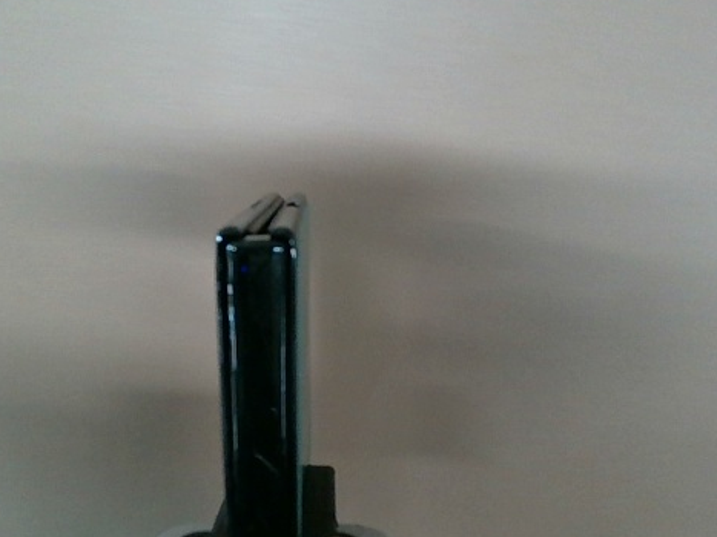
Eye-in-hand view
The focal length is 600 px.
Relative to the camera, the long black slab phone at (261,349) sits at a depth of 8.9 cm.
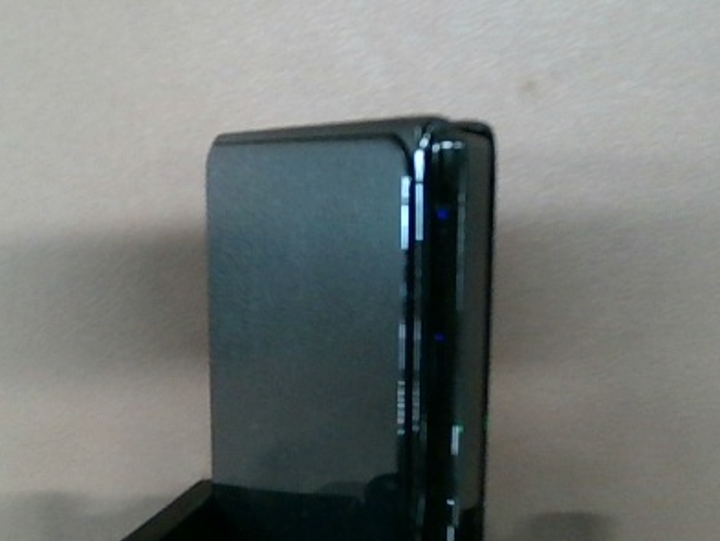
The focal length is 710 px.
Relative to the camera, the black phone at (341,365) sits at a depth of 10.0 cm.
